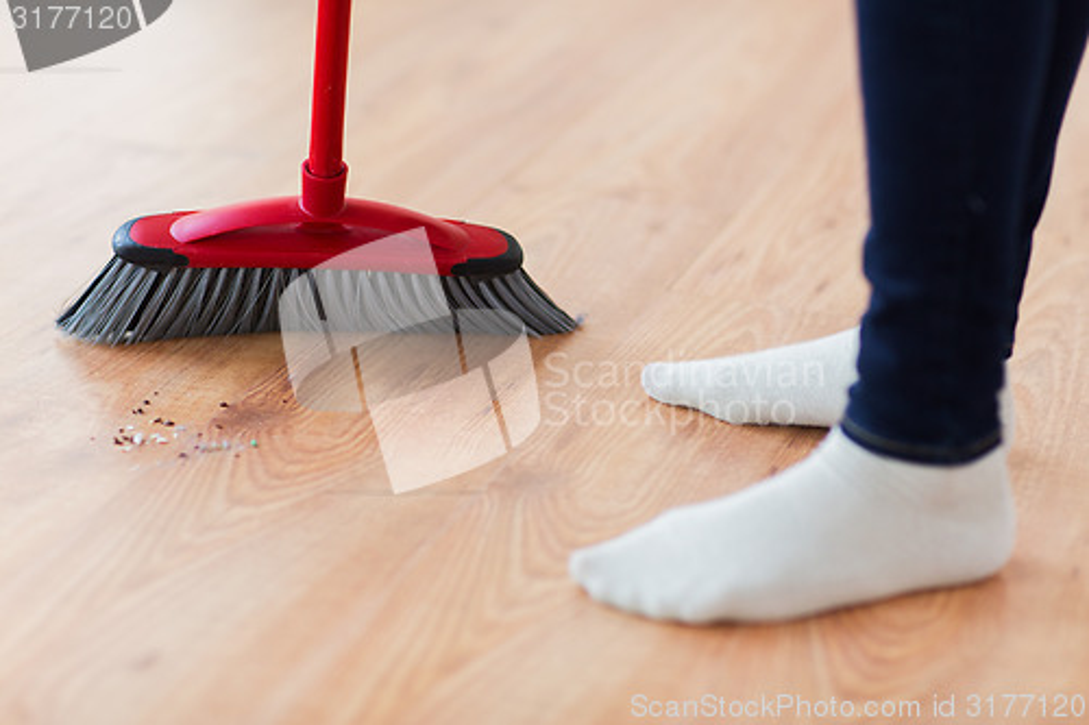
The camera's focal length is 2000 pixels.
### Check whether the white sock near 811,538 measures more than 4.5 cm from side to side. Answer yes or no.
yes

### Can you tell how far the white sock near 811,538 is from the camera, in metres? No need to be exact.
1.06 m

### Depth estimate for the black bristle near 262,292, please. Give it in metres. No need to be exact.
1.31 m

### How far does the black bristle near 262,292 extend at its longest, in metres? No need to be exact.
0.33 m

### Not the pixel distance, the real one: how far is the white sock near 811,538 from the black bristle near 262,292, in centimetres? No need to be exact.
43 cm

